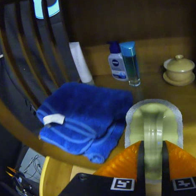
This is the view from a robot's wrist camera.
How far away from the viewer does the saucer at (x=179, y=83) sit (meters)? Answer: The saucer at (x=179, y=83) lies at roughly 0.301 meters from the camera.
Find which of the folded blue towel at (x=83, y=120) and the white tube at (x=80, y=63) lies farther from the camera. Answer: Depth comparison of the folded blue towel at (x=83, y=120) and the white tube at (x=80, y=63): the farther is the white tube.
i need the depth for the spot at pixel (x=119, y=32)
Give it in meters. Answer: Looking through the camera, the spot at pixel (x=119, y=32) is about 0.357 meters away.
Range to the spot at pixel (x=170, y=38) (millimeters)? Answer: Relative to the camera, the spot at pixel (x=170, y=38) sits at a depth of 308 millimeters.
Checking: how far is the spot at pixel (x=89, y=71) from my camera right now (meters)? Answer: The depth of the spot at pixel (x=89, y=71) is 0.425 meters.
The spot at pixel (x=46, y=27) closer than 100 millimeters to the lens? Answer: no
